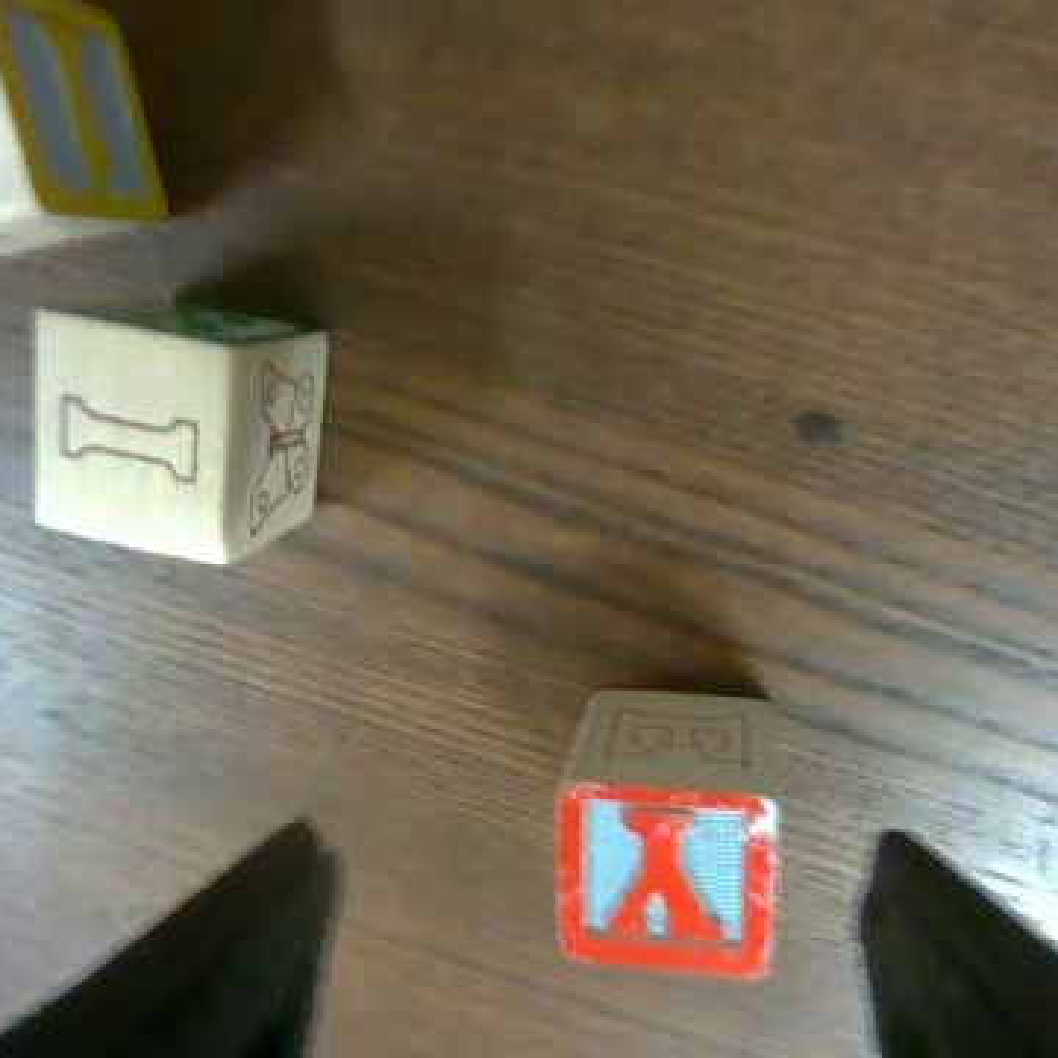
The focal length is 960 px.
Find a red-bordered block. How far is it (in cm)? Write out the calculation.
Location: (668, 850)
Endpoints: (559, 870), (773, 888)
Span in pixels = √((773 − 559)² + (888 − 870)²) = 215 px
True span ≈ 2.9 cm
Depth = focal length × true span ÷ span in pixels = 960 × 2.9 ÷ 215 = 12.9 cm
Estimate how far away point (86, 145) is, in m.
0.130
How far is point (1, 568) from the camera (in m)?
0.171
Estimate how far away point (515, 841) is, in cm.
17.0
